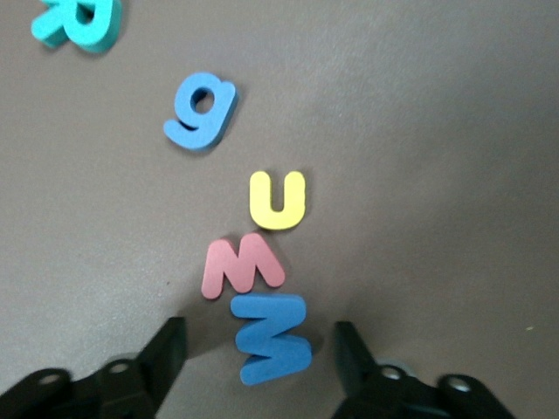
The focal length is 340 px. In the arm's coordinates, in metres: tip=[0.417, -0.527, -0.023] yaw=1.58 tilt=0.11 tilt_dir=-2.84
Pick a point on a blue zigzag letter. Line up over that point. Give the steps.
Blue zigzag letter: at (272, 339)
Where the gripper would land: (261, 341)
Error right in the image: about 0.007 m
Error up in the image: about 0.009 m
Image right, in the arm's axes = (cos(yaw), sin(yaw)) = (cos(1.58), sin(1.58)) = (-0.009, 1.000)
Image up, in the arm's axes = (-sin(yaw), cos(yaw)) = (-1.000, -0.009)
Move = error right * image right + error up * image up = 0.007 * (-0.009, 1.000) + 0.009 * (-1.000, -0.009) = (-0.009, 0.007) m
New position = tip + move = (0.417, -0.527) + (-0.009, 0.007) = (0.408, -0.520) m
Length of the move = sqrt((-0.009)^2 + 0.007^2) = 0.011 m
Lined up already (within 0.02 m)? 0.011 < 0.02, so yes
